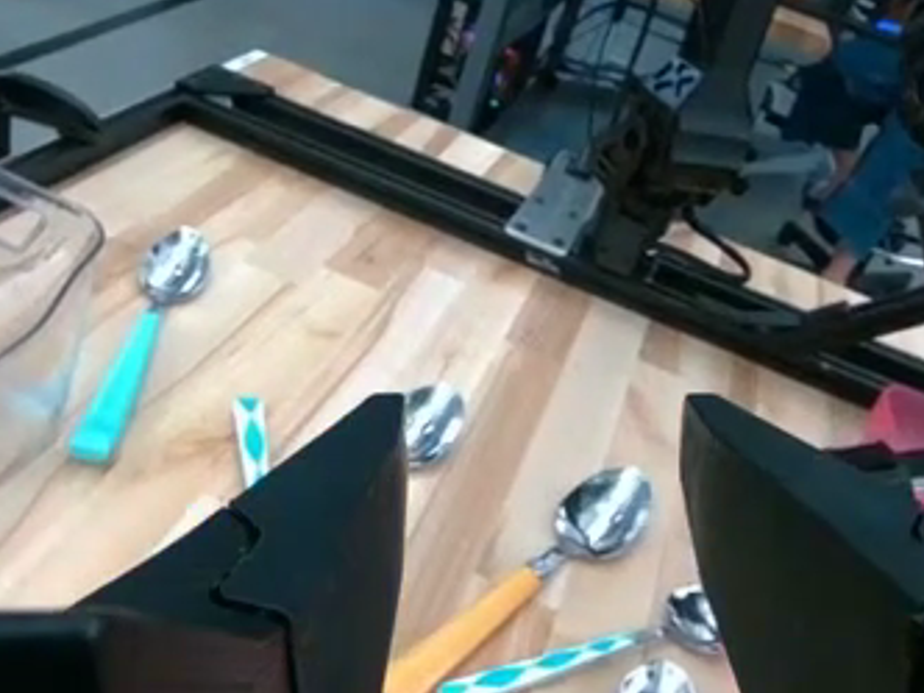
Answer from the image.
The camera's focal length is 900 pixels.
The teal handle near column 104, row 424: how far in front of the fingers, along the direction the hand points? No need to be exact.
28cm
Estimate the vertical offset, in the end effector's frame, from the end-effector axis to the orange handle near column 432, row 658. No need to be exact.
Down 23cm
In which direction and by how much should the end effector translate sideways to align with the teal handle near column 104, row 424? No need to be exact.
Left 18cm
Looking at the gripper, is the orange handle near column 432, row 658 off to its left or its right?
Left
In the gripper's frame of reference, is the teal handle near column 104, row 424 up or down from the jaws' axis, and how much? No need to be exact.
Down 16cm
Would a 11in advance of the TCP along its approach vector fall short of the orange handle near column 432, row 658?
No
